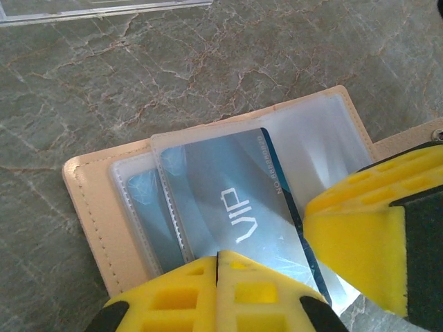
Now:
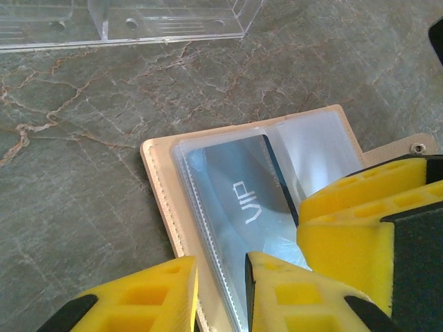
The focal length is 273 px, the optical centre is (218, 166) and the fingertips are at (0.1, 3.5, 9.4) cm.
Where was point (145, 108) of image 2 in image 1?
[71, 111]
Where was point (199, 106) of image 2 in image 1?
[152, 101]
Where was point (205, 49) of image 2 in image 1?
[158, 23]
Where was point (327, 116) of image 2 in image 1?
[327, 102]
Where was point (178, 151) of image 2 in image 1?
[119, 171]
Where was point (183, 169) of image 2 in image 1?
[126, 196]
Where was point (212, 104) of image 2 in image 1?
[170, 96]
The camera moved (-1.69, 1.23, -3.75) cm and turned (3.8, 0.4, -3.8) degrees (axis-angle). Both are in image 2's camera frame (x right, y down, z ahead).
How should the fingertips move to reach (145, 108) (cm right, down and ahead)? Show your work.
In image 1: (71, 111)
Lens distortion: small
Corrected for the turn = (71, 111) rotated by (-3.8, -0.4, 3.8) degrees = (74, 120)
Disparity in x = 74 − 145 = -71 px
Pixels from centre = 74 − 218 = -144 px
Depth = (focal length × move right − pixels from centre × move ahead) / disparity = (273 × (-1.69) − (-144) × (-3.75)) / (-71) = (-461.37 − 540) / (-71) = -1001.37 / (-71) = 14.1 cm
Right of the camera = (x − centre x) × depth / focal length = (145 − 218) × 14.1 / 273 = -3.8 cm
Down from the camera = (y − centre y) × depth / focal length = (108 − 166) × 14.1 / 273 = -3.0 cm
Offset = (right, down, depth) − fingertips = (-3.8, -3.0, 14.1) − (0.1, 3.5, 9.4) = (-3.9, -6.5, 4.7) cm
Between the fingers? no
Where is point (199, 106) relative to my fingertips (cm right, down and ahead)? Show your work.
In image 1: (152, 101)
Lens distortion: small
Corrected for the turn = (152, 101) rotated by (-3.8, -0.4, 3.8) degrees = (155, 116)
Disparity in x = 155 − 199 = -44 px
Pixels from centre = 155 − 218 = -63 px
Depth = (focal length × move right − pixels from centre × move ahead) / disparity = (273 × (-1.69) − (-63) × (-3.75)) / (-44) = (-461.37 − 236.25) / (-44) = -697.62 / (-44) = 15.9 cm
Right of the camera = (x − centre x) × depth / focal length = (199 − 218) × 15.9 / 273 = -1.1 cm
Down from the camera = (y − centre y) × depth / focal length = (106 − 166) × 15.9 / 273 = -3.5 cm
Offset = (right, down, depth) − fingertips = (-1.1, -3.5, 15.9) − (0.1, 3.5, 9.4) = (-1.2, -7.0, 6.5) cm
Between the fingers? no
